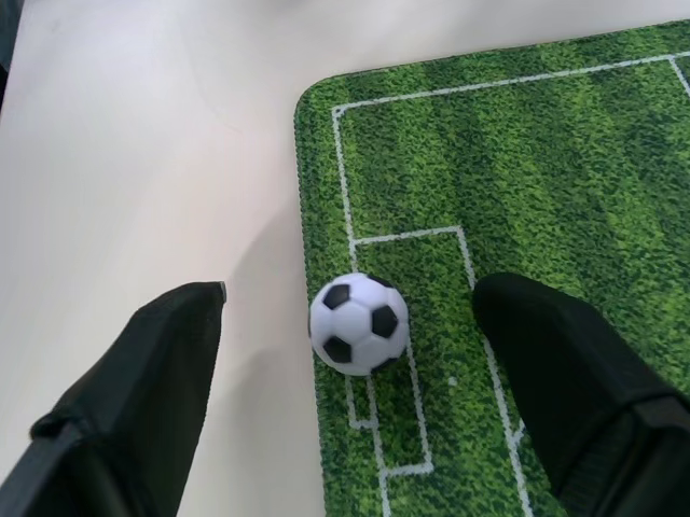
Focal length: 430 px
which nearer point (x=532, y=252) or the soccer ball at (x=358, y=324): The soccer ball at (x=358, y=324)
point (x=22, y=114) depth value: 15.8cm
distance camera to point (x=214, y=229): 13.1cm
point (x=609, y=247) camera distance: 11.1cm
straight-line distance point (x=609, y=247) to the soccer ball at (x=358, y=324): 7.2cm
